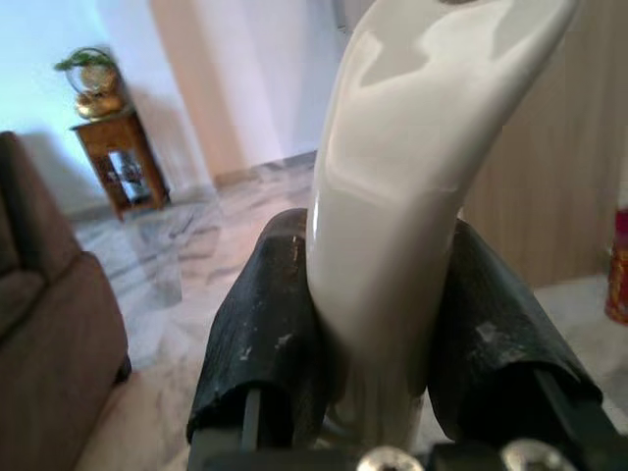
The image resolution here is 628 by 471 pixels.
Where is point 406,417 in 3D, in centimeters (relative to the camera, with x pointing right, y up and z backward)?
(1.7, -3.5, -7.4)

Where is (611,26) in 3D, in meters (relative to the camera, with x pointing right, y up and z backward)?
(0.664, 0.452, -0.894)

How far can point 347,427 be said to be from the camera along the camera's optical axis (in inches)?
2.94

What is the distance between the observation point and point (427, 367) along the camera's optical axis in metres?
0.07

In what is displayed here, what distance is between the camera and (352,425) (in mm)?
74

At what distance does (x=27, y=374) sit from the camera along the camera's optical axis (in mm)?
851

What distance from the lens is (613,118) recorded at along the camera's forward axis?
980mm

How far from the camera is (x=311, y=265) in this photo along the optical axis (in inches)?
2.43

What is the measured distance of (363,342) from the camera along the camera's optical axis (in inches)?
2.42

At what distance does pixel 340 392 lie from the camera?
0.228 ft

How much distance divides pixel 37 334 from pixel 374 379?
106.2cm

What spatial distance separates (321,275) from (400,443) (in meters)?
0.04

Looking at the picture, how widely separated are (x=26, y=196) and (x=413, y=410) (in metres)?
1.16

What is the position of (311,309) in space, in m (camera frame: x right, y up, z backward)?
(-0.001, -0.013, -0.062)

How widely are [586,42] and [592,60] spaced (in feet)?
0.15

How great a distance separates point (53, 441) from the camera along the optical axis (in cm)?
88.2
